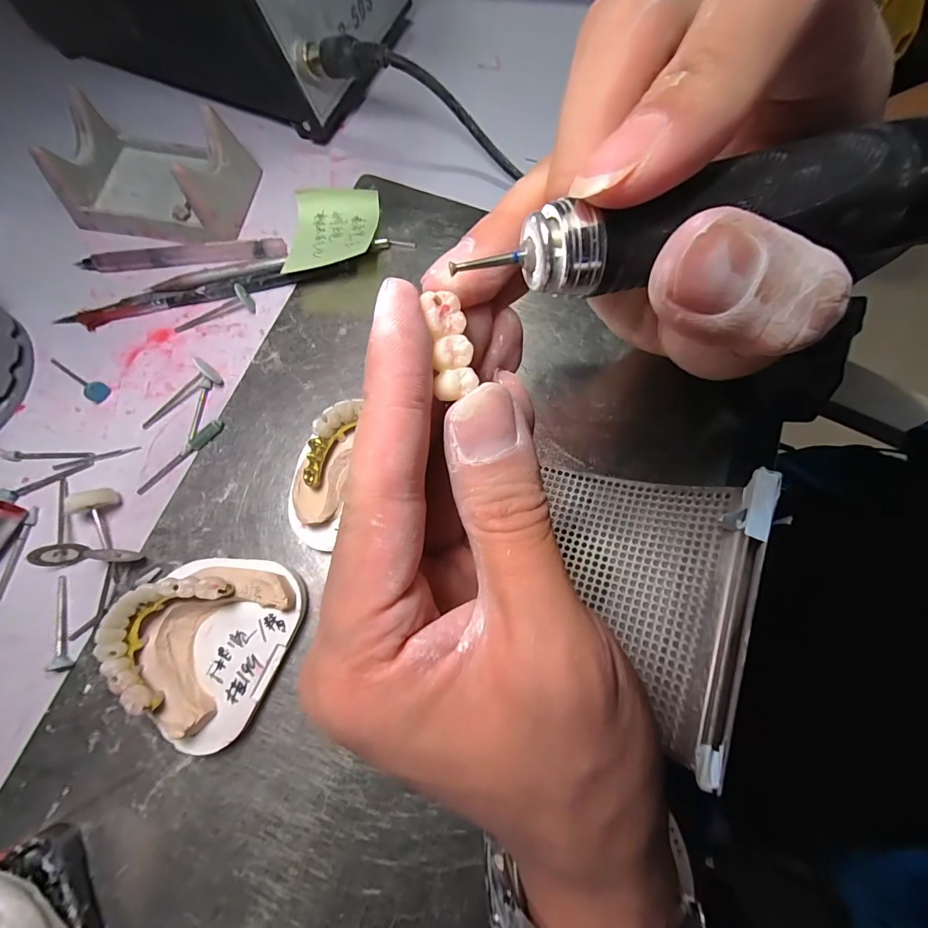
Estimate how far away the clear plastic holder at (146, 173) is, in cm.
24.7
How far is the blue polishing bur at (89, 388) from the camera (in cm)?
22.6
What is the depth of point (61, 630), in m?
0.191
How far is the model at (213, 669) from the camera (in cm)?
17.8
